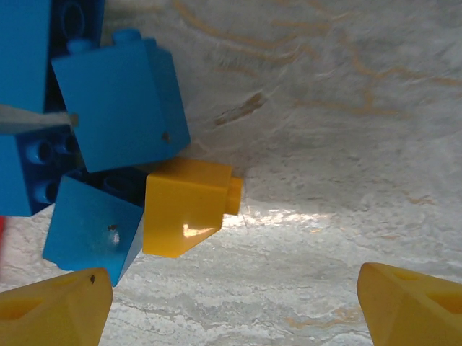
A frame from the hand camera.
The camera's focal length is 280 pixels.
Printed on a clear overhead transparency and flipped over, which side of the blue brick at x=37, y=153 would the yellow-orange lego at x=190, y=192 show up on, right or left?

left

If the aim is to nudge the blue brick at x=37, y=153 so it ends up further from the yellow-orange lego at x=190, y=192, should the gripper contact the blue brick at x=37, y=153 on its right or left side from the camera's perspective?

right

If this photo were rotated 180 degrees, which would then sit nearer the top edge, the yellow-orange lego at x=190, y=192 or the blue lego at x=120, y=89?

the yellow-orange lego

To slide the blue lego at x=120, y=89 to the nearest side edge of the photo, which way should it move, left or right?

left

